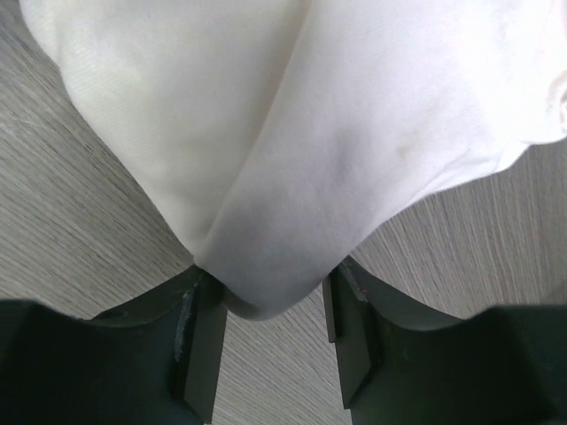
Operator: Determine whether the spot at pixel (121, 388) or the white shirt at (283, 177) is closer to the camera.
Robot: The spot at pixel (121, 388) sits closer.
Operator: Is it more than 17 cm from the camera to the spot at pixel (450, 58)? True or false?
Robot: False.
